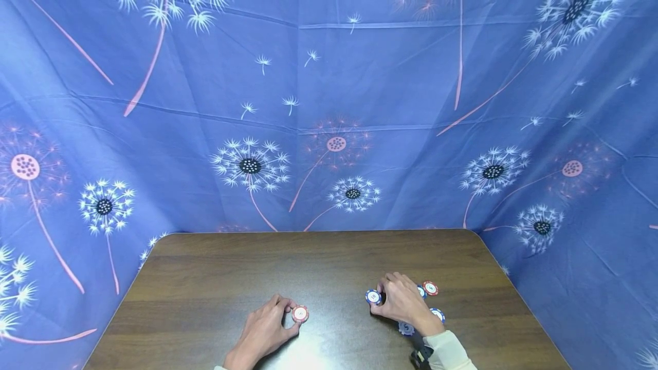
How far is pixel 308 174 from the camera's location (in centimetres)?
59.0

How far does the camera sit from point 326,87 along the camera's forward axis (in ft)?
1.427

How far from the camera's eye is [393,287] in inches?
21.48

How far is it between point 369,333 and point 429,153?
48.2 centimetres

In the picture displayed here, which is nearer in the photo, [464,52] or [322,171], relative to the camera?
[464,52]

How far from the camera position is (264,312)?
502 mm

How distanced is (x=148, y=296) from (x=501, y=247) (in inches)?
40.50

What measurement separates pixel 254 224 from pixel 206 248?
154 mm

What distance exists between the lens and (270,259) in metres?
0.688

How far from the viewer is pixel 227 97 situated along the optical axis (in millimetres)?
443

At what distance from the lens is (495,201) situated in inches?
28.63

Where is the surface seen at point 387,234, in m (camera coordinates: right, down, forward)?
(0.212, 0.178, 0.783)

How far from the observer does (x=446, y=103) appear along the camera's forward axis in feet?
1.521

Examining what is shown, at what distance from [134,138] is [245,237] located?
40.4 cm

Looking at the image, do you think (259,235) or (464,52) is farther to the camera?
(259,235)

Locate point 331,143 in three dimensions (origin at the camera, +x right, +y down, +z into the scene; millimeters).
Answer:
(19, -103, 529)

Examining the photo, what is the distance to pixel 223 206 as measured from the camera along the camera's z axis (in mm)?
664

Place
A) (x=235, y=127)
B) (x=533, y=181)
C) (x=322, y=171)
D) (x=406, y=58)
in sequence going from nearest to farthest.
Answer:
1. (x=406, y=58)
2. (x=235, y=127)
3. (x=322, y=171)
4. (x=533, y=181)

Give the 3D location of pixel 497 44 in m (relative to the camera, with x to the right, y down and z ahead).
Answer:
(0.292, -0.260, 0.399)

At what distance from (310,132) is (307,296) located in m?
0.447

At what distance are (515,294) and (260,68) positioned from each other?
0.862 m

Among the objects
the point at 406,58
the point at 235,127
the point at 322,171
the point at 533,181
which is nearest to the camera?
the point at 406,58
